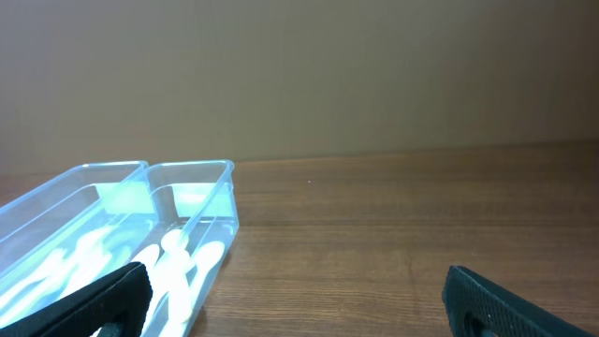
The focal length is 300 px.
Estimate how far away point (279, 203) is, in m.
0.487
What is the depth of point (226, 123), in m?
0.628
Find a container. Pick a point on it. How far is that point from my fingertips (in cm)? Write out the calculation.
Where the fingertips would meet: at (296, 278), depth: about 9.5 cm
Container: at (159, 221), depth: about 47.1 cm
Forward = object depth - fingertip depth = 47.1 - 9.5 = 37.6 cm
Right of the fingertips: about -21.4 cm
Down from the fingertips: about 4.9 cm
Total distance = sqrt(forward^2 + right^2 + down^2) = sqrt(37.6^2 + (-21.4)^2 + 4.9^2) = 43.5 cm
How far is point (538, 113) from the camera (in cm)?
54.6
